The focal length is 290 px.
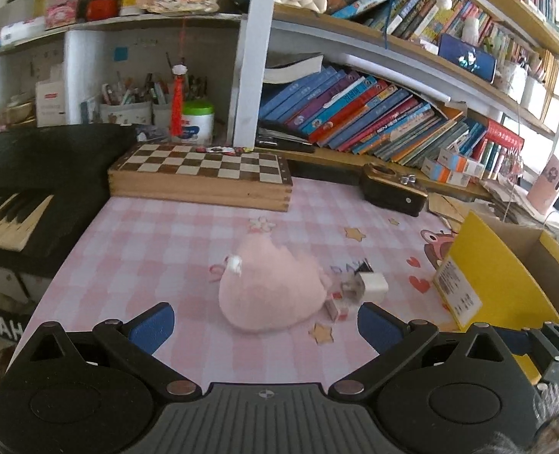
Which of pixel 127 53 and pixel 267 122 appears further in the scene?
pixel 127 53

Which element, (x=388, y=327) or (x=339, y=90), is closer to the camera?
(x=388, y=327)

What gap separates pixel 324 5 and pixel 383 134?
1.079 ft

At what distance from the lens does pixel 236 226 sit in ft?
1.27

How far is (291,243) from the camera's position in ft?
1.24

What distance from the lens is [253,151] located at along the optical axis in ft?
1.68

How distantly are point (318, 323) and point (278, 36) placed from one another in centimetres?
68.5

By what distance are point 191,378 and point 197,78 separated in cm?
68.3

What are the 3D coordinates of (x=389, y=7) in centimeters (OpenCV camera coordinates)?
(24.6, -48.0, 45.4)

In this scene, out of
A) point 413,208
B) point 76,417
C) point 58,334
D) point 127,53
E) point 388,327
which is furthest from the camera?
point 127,53

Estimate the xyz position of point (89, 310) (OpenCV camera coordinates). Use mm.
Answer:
(-185, 81, 226)

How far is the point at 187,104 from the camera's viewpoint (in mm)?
563

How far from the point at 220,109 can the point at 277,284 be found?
58.2 cm

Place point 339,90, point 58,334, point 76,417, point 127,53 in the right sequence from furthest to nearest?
point 127,53
point 339,90
point 58,334
point 76,417

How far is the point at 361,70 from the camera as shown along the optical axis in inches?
21.30

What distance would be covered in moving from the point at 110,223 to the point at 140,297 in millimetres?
146

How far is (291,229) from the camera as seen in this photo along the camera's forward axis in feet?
1.33

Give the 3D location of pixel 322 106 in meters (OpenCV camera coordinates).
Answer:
(0.095, -0.260, 0.577)

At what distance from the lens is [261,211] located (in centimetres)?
43.0

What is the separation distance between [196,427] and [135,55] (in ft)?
2.85

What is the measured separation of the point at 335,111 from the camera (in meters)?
0.58

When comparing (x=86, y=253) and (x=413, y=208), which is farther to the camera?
(x=413, y=208)

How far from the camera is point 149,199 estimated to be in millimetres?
408
